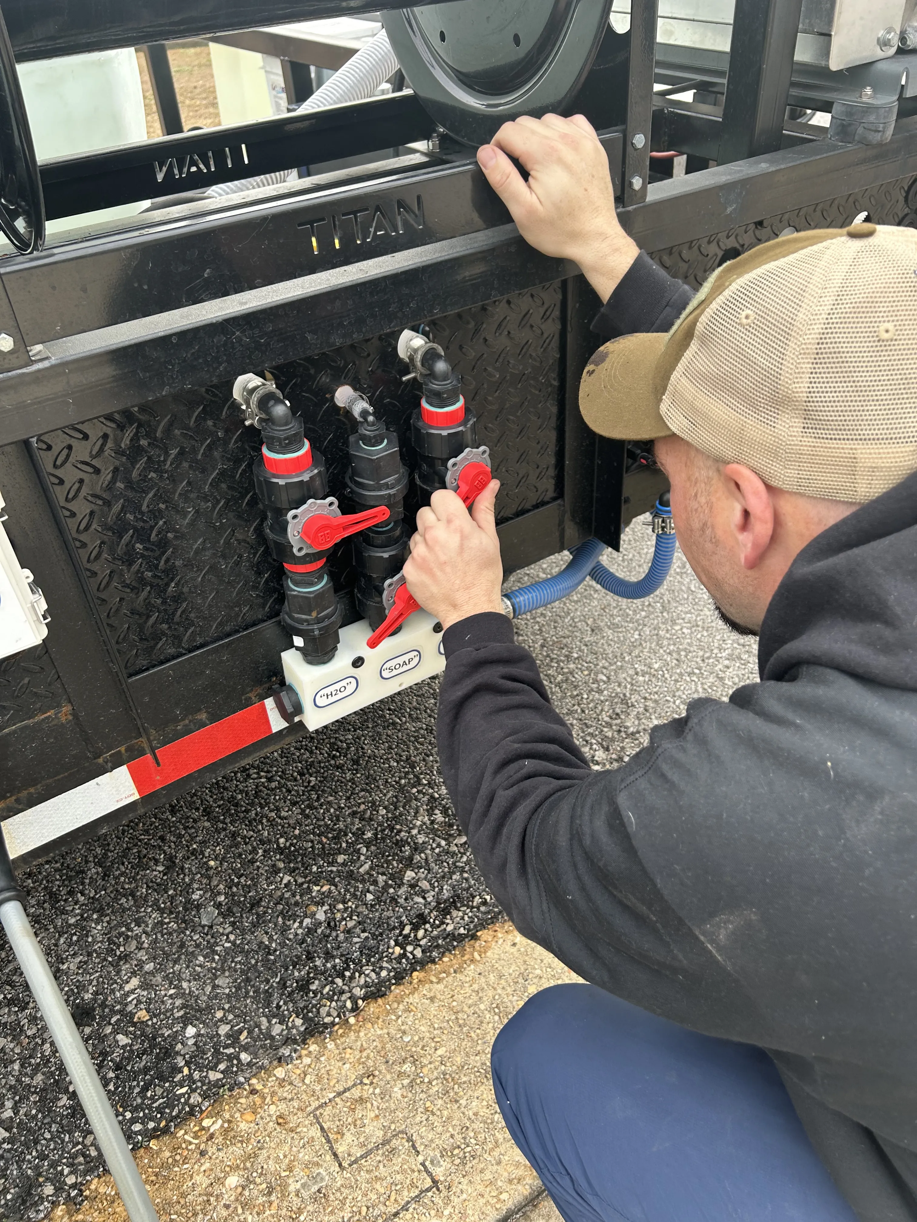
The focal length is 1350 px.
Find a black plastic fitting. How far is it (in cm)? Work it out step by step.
Position in the image: (372, 491)
Edge pixels: (374, 415), (377, 626)
Size in the image = sqrt((377 - 374)**2 + (626 - 415)**2) = 211 px
Real size ~ 22.2 cm
Distance = focal length * real size / size in the image = 1350 * 22.2 / 211 = 142.0 cm
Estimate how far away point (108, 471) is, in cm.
129.5
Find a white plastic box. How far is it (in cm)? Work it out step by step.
Position in the image: (367, 671)
Edge pixels: (298, 696), (441, 638)
Size in the image = sqrt((441 - 298)**2 + (696 - 638)**2) = 154 px
Real size ~ 17.7 cm
Distance = focal length * real size / size in the image = 1350 * 17.7 / 154 = 155.2 cm
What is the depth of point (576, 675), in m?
2.133
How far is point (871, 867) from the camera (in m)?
1.001
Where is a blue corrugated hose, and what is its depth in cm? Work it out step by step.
Position in the image: (597, 573)
Edge pixels: (505, 601), (674, 550)
Size in the image = sqrt((674 - 505)**2 + (601 - 550)**2) = 177 px
Real size ~ 23.7 cm
Distance = focal length * real size / size in the image = 1350 * 23.7 / 177 = 180.8 cm
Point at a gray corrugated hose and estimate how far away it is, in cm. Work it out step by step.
Position in the image: (334, 95)
Edge pixels: (212, 196), (390, 44)
Size in the image = sqrt((390 - 212)**2 + (196 - 44)**2) = 234 px
Real size ~ 40.4 cm
Distance = focal length * real size / size in the image = 1350 * 40.4 / 234 = 233.1 cm
